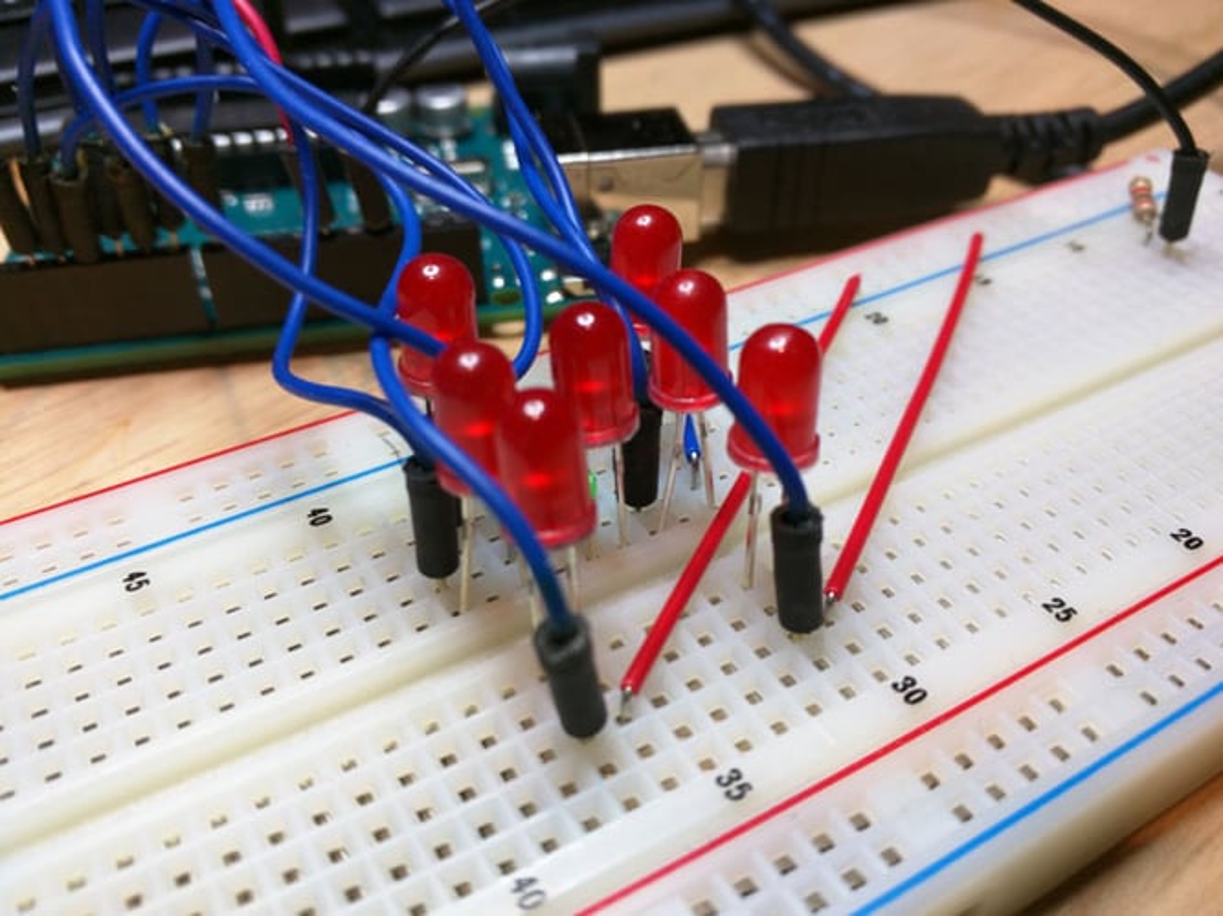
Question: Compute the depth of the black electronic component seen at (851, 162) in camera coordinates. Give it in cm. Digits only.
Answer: 14.0

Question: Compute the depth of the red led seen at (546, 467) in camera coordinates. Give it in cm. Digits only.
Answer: 9.1

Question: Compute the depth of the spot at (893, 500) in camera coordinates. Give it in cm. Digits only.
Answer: 11.2

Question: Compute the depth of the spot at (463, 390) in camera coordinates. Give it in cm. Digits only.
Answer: 9.3

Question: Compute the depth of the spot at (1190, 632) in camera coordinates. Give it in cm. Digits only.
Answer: 10.4

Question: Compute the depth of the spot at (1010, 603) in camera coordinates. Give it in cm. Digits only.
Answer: 10.5

